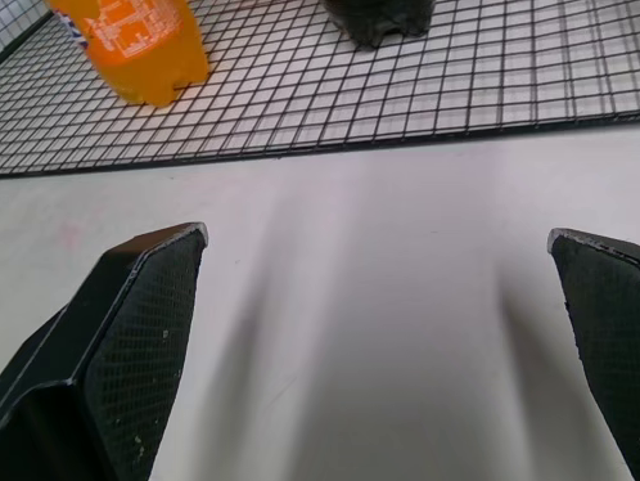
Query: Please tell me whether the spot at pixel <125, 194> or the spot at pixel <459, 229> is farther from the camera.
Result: the spot at pixel <125, 194>
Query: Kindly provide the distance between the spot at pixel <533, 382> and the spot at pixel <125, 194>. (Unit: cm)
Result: 19.7 cm
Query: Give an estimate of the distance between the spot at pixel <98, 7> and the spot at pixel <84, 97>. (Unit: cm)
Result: 11.2 cm
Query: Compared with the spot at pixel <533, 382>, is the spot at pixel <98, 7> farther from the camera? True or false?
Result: true
